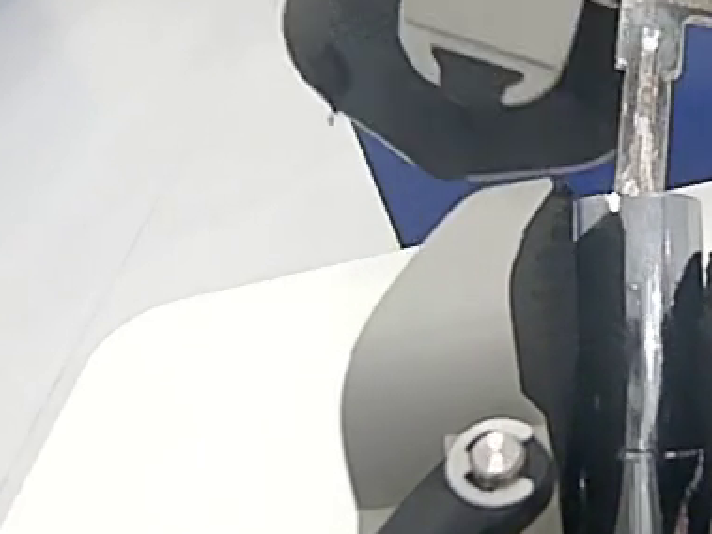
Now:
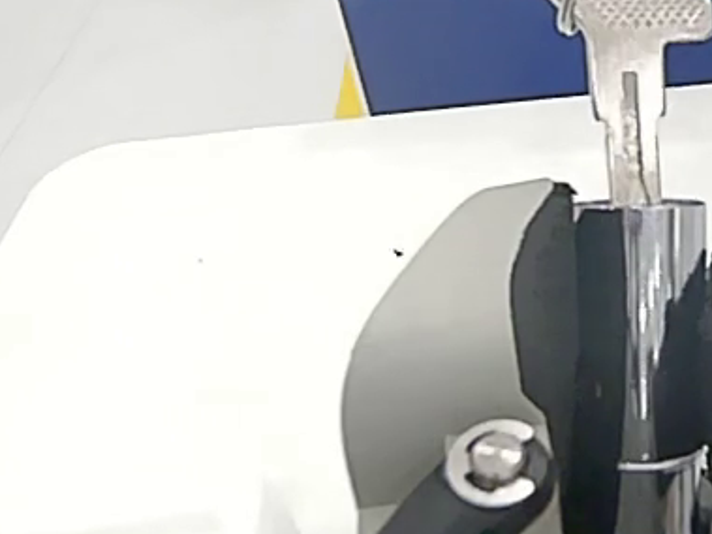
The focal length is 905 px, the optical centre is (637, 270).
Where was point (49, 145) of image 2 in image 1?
[128, 319]
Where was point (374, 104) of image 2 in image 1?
[405, 239]
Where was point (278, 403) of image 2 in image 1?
[315, 527]
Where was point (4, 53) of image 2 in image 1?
[85, 239]
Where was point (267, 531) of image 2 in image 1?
out of view
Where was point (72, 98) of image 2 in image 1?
[147, 273]
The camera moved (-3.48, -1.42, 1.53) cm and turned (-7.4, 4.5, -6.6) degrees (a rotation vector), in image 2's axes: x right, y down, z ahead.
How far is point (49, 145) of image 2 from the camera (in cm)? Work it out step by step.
Match in image 1: (128, 319)
Lens distortion: too large to triangulate
Depth ≈ 164.4 cm
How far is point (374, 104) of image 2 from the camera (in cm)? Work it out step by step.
Match in image 1: (405, 239)
Lens distortion: small
With the camera's turn undone = (405, 239) rotated by (7.4, -4.5, 6.6) degrees = (336, 87)
Parallax in x = 336 − 374 = -38 px
Pixels from centre = 336 − 637 = -301 px
Depth = (focal length × move right − pixels from centre × move ahead) / parallax = (905 × (-3.48) − (-301) × 1.53) / (-38) = (-3149.4 − (-460.53)) / (-38) = -2688.87 / (-38) = 70.8 cm
